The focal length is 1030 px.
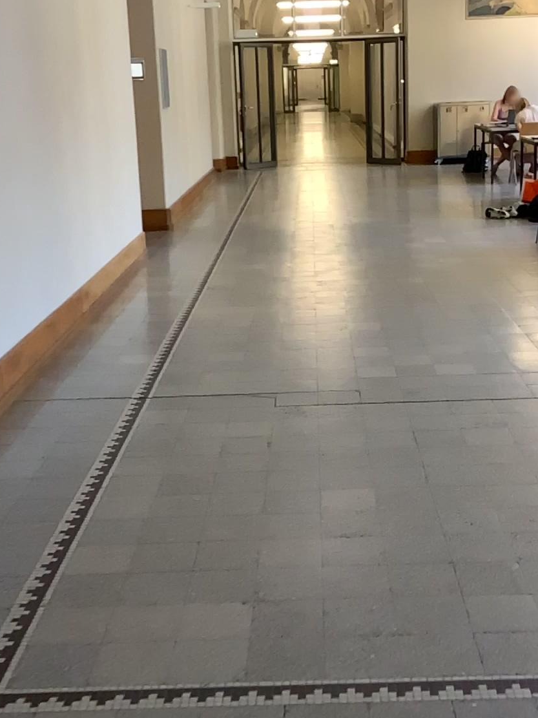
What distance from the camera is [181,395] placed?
4.95m

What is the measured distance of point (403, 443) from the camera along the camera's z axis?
418 centimetres

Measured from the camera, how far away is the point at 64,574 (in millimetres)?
3236

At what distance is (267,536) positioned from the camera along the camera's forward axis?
3427mm

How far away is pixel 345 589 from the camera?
3.05m

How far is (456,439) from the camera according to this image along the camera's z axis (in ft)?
13.8

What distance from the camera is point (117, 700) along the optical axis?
8.45 ft

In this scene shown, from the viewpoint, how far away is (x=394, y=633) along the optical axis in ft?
9.22
